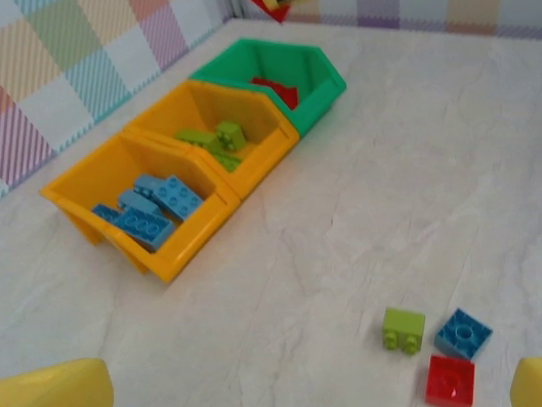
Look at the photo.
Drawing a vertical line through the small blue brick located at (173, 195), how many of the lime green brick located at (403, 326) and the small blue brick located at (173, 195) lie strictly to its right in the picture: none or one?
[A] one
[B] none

A

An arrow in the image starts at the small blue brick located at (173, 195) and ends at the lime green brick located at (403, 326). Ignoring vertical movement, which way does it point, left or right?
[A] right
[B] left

A

